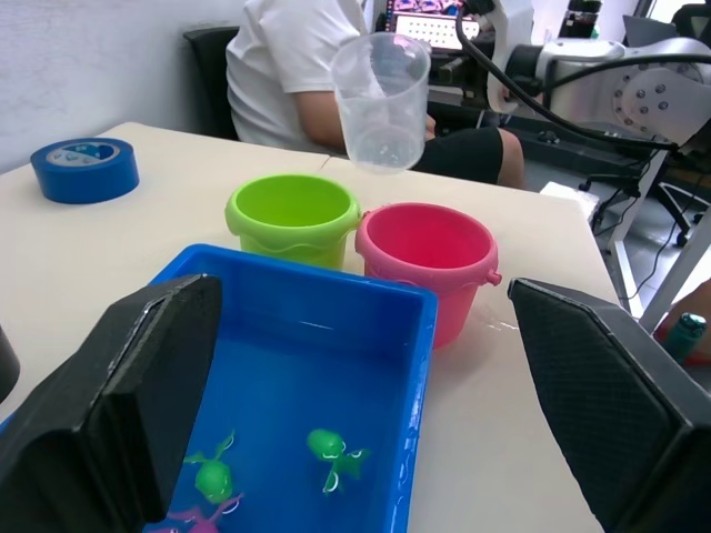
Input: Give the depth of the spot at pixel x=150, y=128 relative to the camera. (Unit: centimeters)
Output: 80.8 cm
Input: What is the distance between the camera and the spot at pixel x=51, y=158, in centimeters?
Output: 56.0 cm
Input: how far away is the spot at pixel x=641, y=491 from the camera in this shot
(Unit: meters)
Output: 0.060 m
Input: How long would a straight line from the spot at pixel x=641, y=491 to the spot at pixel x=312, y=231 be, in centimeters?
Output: 30.4 cm
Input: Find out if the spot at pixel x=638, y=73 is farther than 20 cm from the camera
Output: yes
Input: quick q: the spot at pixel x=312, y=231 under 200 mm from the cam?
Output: no
